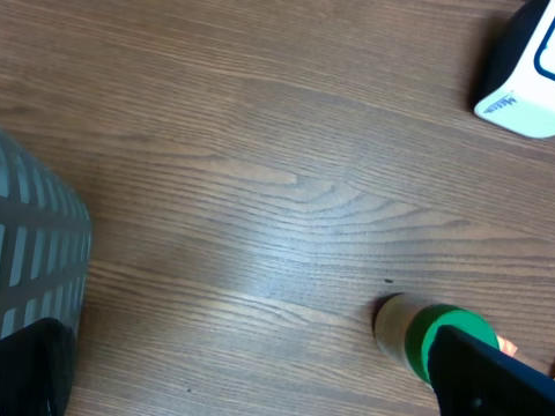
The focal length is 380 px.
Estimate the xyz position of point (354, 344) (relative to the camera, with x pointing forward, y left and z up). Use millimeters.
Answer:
(368, -74, -133)

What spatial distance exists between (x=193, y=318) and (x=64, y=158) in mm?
190

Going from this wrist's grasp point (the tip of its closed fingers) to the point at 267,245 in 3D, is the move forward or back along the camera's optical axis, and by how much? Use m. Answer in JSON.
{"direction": "forward", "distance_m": 0.266}

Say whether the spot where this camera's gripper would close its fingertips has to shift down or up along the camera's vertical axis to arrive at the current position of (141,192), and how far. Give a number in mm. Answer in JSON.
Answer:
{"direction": "up", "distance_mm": 49}

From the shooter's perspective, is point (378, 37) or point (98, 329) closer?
point (98, 329)

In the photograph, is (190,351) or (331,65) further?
(331,65)

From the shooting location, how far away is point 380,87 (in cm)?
39.7

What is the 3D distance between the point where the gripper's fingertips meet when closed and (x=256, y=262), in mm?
263

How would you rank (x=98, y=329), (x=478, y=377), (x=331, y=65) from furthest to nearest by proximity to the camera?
(x=331, y=65)
(x=98, y=329)
(x=478, y=377)

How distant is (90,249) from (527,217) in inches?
17.45

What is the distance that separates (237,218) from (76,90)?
194 mm

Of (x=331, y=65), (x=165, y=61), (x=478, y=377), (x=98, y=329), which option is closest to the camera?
(x=478, y=377)

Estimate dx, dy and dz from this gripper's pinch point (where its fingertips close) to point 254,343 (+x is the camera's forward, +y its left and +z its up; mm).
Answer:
(256, 13, -93)

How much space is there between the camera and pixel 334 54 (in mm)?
391

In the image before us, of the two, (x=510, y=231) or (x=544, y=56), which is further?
(x=510, y=231)

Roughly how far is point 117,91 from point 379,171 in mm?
269

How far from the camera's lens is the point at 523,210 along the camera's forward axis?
415mm

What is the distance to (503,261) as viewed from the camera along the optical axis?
1.329 feet

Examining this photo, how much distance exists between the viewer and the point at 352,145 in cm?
38.5

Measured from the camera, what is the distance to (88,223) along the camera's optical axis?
1.057 ft

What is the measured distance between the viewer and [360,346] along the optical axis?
1.211 feet

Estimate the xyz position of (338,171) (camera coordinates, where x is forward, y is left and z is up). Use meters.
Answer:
(0.380, -0.060, 0.036)

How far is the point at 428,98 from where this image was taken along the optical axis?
0.406 m

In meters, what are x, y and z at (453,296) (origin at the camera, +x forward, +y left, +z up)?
(0.392, -0.177, -0.090)

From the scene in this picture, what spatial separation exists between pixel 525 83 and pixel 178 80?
31.9 centimetres

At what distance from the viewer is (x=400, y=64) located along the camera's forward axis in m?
0.403

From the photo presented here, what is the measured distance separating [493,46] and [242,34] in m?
0.275
